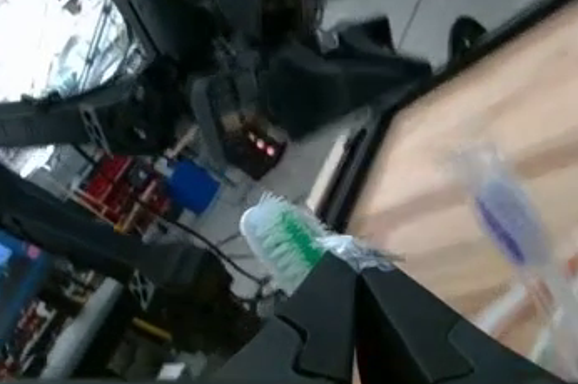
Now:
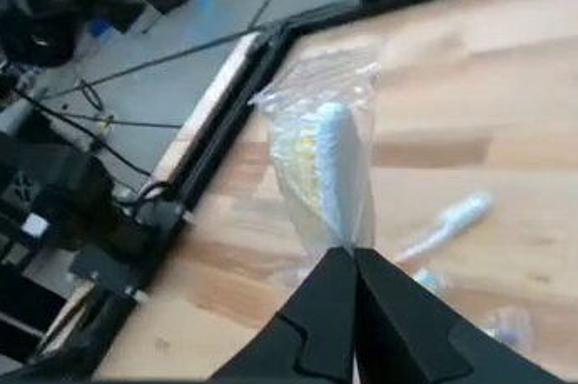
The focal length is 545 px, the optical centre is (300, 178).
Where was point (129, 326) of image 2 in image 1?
out of view
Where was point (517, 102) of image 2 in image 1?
out of view
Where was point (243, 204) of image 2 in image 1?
hidden
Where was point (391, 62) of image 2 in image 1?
[499, 95]
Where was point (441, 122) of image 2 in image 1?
[576, 120]
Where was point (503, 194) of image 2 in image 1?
out of view
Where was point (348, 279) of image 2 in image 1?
on the gripper
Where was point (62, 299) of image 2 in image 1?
out of view
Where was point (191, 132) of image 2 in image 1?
hidden
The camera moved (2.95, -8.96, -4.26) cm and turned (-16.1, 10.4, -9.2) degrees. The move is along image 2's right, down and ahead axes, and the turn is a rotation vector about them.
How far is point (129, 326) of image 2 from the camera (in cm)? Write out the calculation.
In image 1: out of view, so can't triangulate
Depth ≈ 61.4 cm
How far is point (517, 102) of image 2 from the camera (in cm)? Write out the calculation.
In image 1: out of view, so can't triangulate
Depth ≈ 43.3 cm
